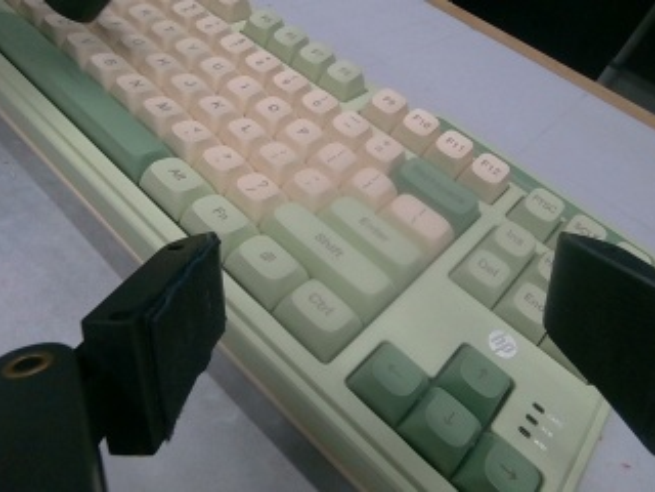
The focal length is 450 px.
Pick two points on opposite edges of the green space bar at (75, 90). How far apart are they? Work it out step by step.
True span ≈ 1.7 cm
Edges: (60, 107), (88, 77)
Apparent span = √((88 − 60)² + (107 − 77)²) = 41 px
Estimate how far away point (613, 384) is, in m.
0.08
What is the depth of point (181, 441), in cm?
12.7
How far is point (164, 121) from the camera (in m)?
0.17
